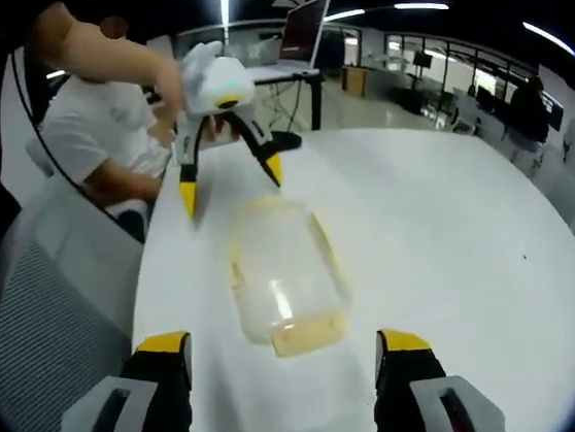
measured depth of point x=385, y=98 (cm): 369
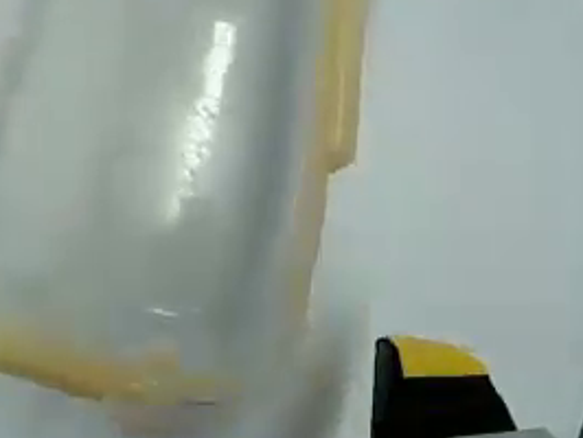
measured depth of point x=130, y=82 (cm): 16
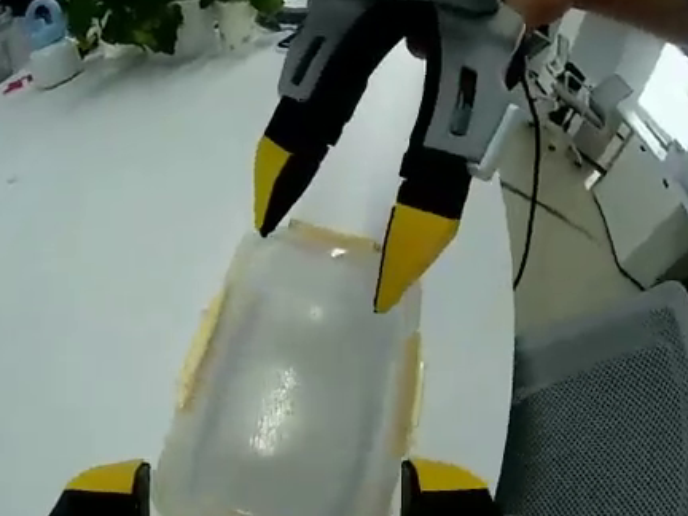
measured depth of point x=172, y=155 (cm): 33
